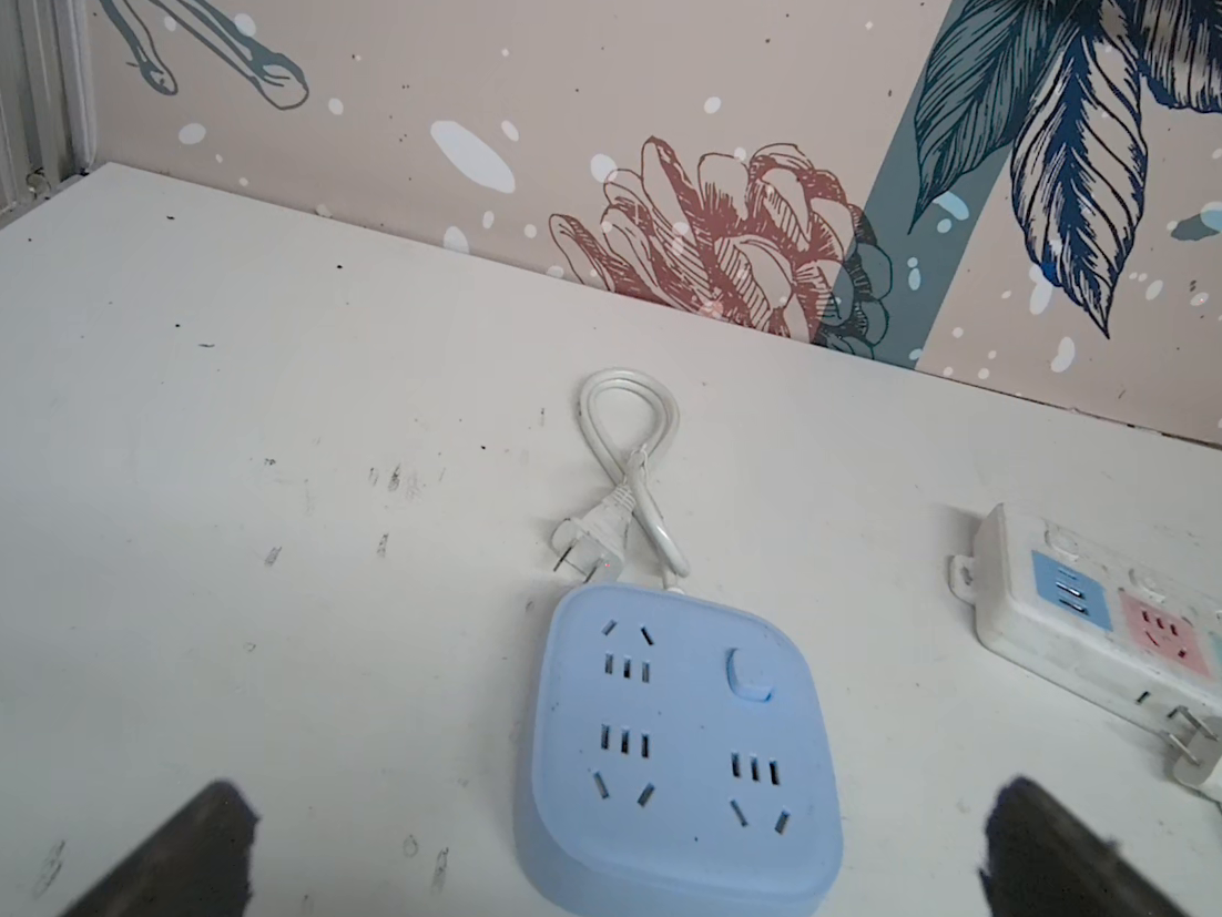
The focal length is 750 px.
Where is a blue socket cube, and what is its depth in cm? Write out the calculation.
Position in the image: (683, 752)
Edge pixels: (529, 737), (837, 796)
Span in pixels = √((837 − 529)² + (796 − 737)²) = 314 px
Real span ≈ 9.8 cm
Distance = focal length × real span / span in pixels = 750 × 9.8 / 314 = 23.4 cm
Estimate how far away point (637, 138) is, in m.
0.516
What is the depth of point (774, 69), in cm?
49.5
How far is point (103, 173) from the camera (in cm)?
46.3
